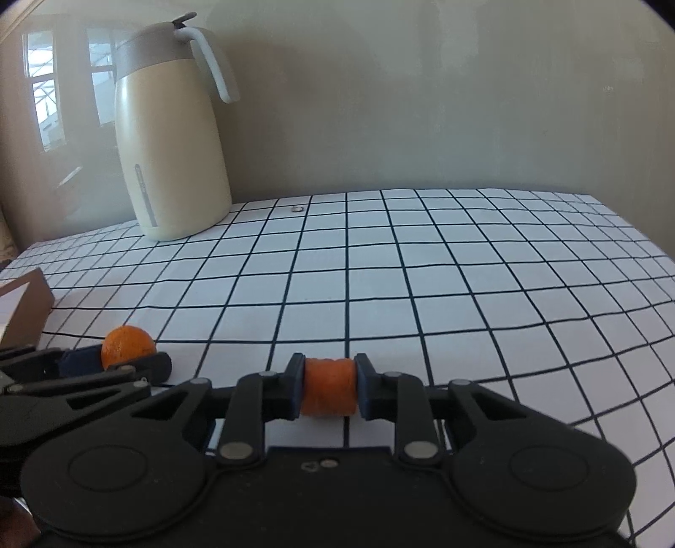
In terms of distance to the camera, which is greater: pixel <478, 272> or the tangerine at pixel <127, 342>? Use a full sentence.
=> Of pixel <478, 272> and the tangerine at pixel <127, 342>, the one with the larger depth is pixel <478, 272>.
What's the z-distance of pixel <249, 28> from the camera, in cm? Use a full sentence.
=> The camera sees pixel <249, 28> at a depth of 29.7 cm.
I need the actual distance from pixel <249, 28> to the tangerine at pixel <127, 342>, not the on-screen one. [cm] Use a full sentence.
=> The segment joining pixel <249, 28> and the tangerine at pixel <127, 342> has a length of 39.5 cm.
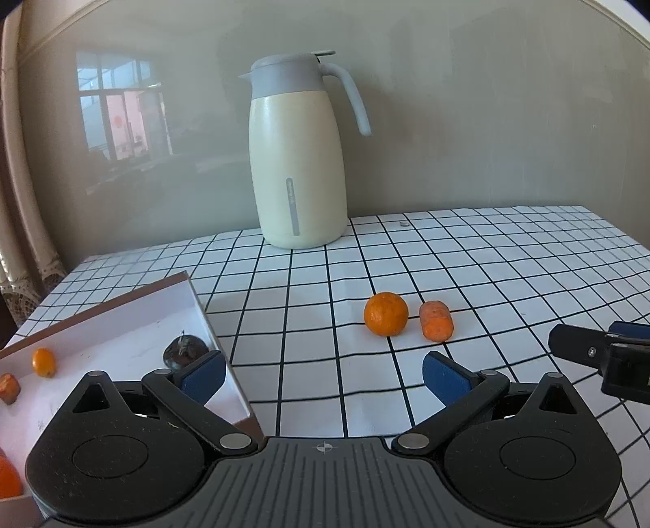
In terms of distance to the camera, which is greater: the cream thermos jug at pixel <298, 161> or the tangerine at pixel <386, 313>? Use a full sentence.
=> Of the cream thermos jug at pixel <298, 161> and the tangerine at pixel <386, 313>, the one with the larger depth is the cream thermos jug.
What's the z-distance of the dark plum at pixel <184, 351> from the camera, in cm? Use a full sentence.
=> The camera sees the dark plum at pixel <184, 351> at a depth of 22.6 cm.
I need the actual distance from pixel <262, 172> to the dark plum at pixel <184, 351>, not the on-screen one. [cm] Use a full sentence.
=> The segment joining pixel <262, 172> and the dark plum at pixel <184, 351> has a length of 24.7 cm.
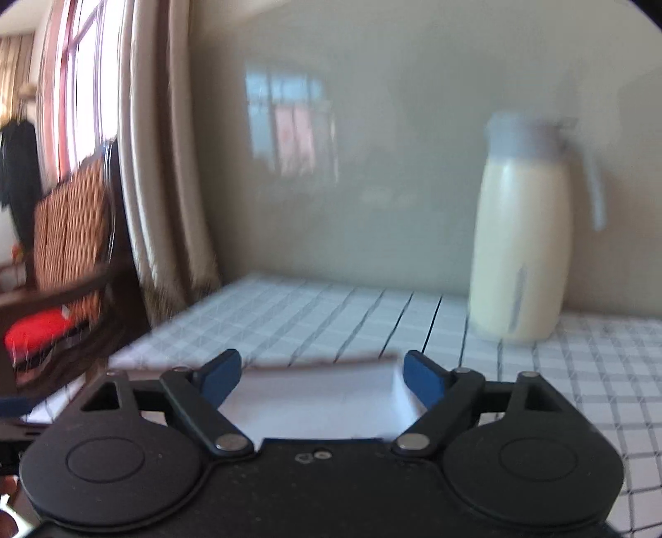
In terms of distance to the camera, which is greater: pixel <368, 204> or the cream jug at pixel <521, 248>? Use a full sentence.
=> Of pixel <368, 204> and the cream jug at pixel <521, 248>, the one with the larger depth is pixel <368, 204>.
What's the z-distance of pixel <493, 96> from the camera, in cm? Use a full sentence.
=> The camera sees pixel <493, 96> at a depth of 33.3 cm.
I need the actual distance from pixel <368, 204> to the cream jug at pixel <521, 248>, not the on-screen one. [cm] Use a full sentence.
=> The segment joining pixel <368, 204> and the cream jug at pixel <521, 248> has a length of 26.0 cm.
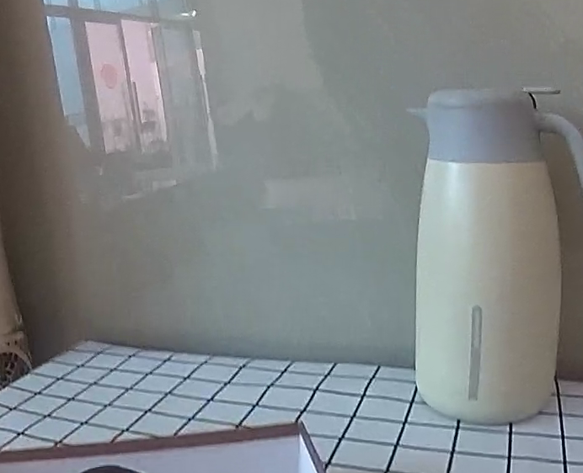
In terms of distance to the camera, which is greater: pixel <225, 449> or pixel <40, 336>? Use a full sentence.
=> Of pixel <225, 449> and pixel <40, 336>, the one with the larger depth is pixel <40, 336>.
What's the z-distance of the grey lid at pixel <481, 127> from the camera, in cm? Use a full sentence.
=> The camera sees the grey lid at pixel <481, 127> at a depth of 46.9 cm.
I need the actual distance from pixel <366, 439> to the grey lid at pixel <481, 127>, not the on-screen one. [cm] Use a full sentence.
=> The segment joining pixel <366, 439> and the grey lid at pixel <481, 127> has a length of 26.1 cm.
